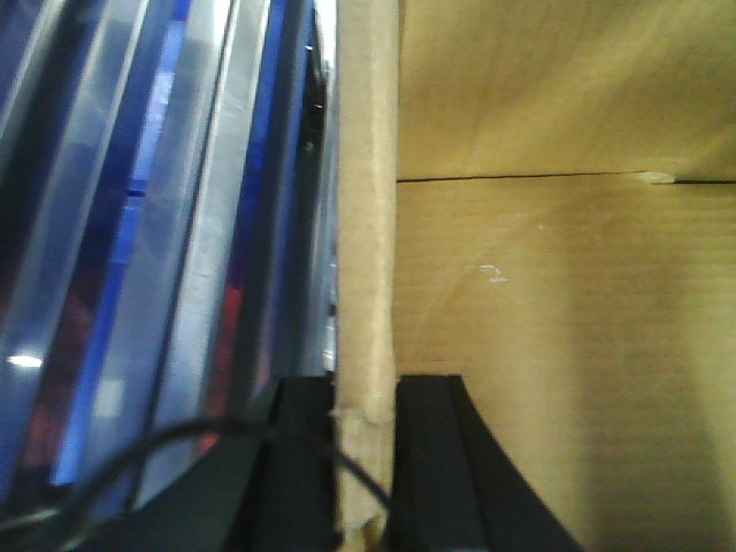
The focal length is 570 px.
point-to-point distance the surface at (654, 384)–the surface at (155, 506): 10.5 inches.
depth to the surface at (155, 506): 2.7 inches.
depth at the surface at (377, 22): 3.5 inches.
lens-to-surface at (191, 505) distance: 2.7 inches.
